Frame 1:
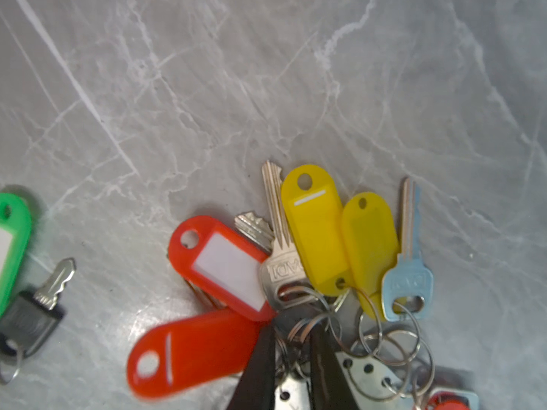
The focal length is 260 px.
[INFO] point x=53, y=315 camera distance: 10.8 cm
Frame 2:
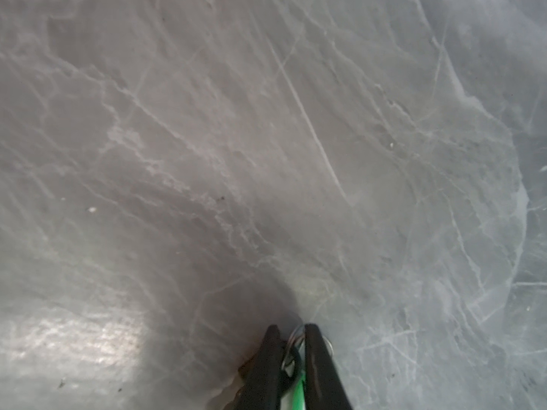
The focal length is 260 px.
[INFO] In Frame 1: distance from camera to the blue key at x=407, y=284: 10.2 cm
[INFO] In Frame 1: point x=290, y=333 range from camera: 10.6 cm
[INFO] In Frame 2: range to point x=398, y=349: 12.0 cm
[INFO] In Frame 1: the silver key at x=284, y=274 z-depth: 10.2 cm
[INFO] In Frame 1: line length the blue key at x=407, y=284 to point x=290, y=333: 5.1 cm
